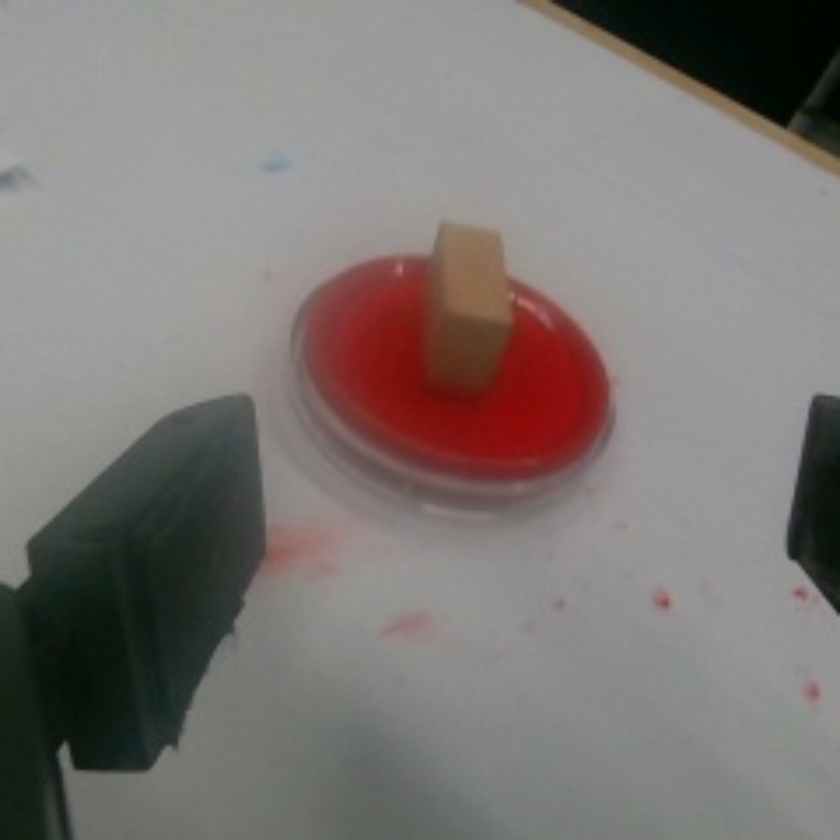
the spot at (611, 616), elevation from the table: 0 mm
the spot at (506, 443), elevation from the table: 15 mm
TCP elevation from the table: 52 mm
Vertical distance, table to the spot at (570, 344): 15 mm
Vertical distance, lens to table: 130 mm
